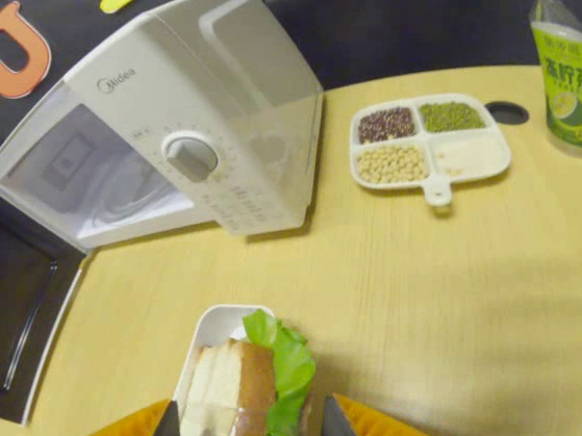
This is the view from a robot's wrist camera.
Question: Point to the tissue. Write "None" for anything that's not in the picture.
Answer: None

Question: Camera distance of the sandwich located at column 238, row 417 (cm)? Write "None" for anything that's not in the picture.
Answer: approximately 11.1 centimetres

Question: How far does the spot at pixel column 524, row 236 lie from the point of view of this shot (cm)?
Answer: approximately 22.3 centimetres

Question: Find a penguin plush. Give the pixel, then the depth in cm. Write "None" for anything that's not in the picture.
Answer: None

Question: At which pixel can you see the worktop, and how far away, in cm? Write "None" for anything that's not in the picture.
Answer: column 504, row 308, 19.4 centimetres

